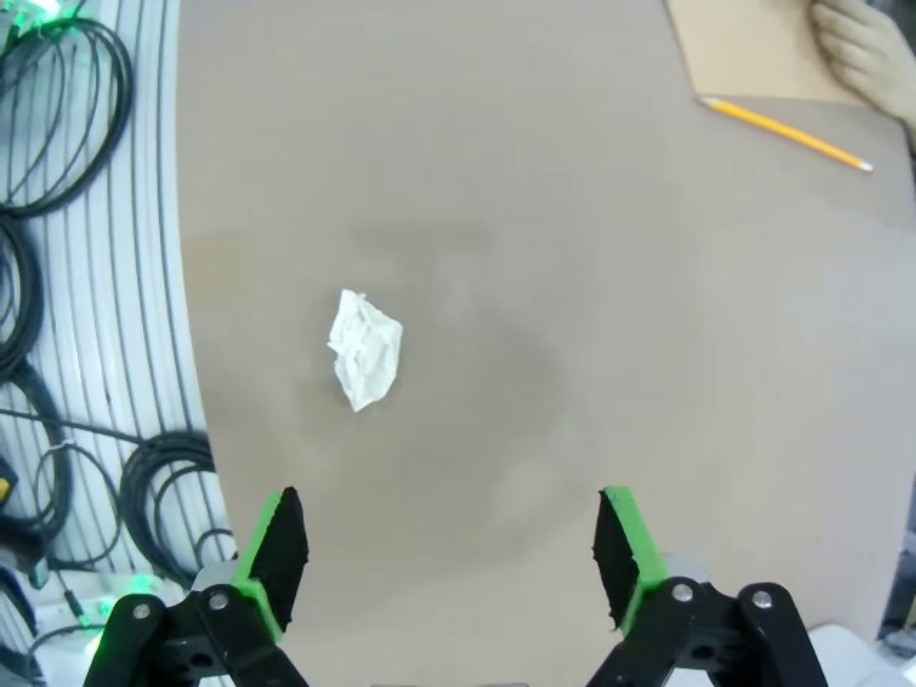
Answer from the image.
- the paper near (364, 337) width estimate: 4.0 centimetres
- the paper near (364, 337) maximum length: 6.1 centimetres
